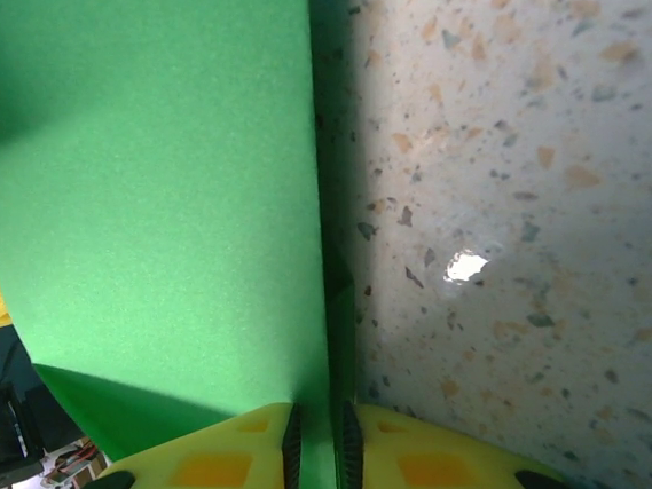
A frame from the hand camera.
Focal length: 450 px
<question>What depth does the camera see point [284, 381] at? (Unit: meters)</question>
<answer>Approximately 0.091 m</answer>
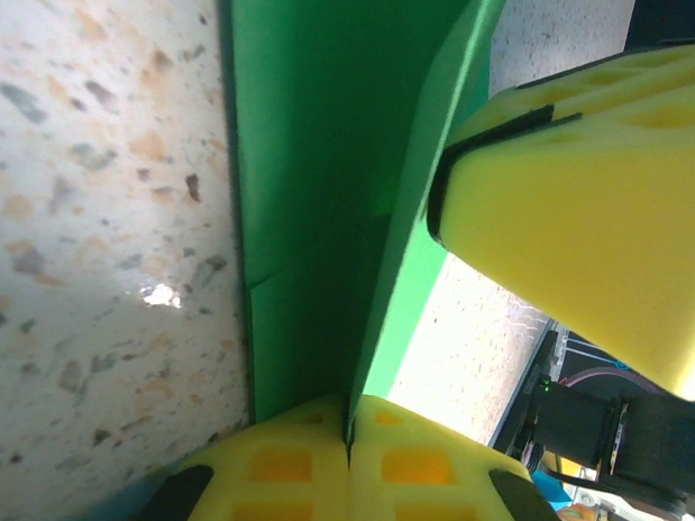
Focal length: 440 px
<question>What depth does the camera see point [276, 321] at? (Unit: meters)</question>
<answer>Approximately 0.073 m</answer>
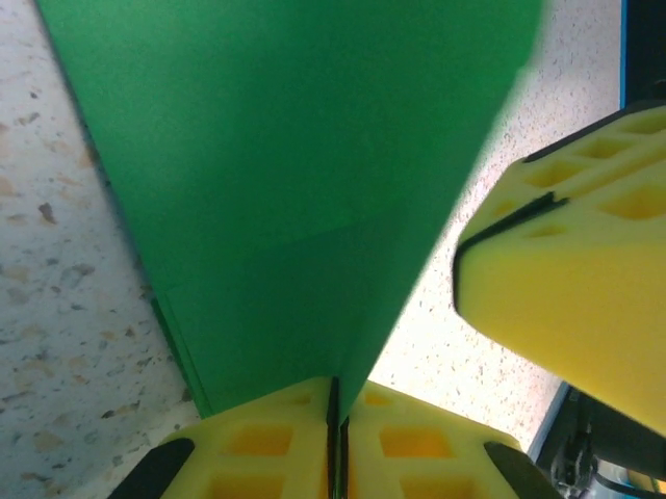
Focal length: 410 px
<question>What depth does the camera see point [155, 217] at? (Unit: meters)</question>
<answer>Approximately 0.083 m</answer>
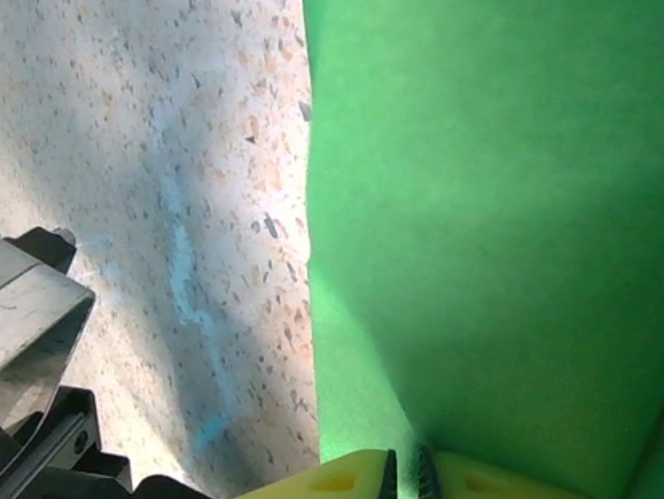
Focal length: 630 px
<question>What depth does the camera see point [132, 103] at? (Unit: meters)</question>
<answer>Approximately 0.160 m</answer>
